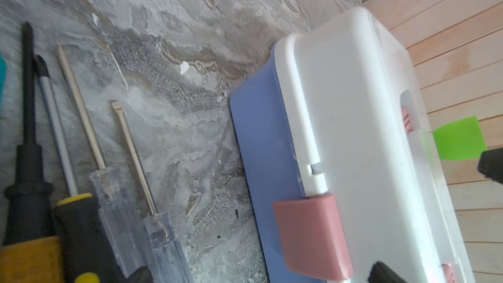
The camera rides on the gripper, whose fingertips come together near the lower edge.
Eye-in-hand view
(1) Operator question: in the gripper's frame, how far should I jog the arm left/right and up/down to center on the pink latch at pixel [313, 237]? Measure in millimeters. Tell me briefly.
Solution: Shift 35 millimeters to the right and 23 millimeters down.
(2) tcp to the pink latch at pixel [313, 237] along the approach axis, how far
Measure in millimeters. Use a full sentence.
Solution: In the pointing direction, the distance still to close between the jaws and the pink latch at pixel [313, 237] is 42 millimeters.
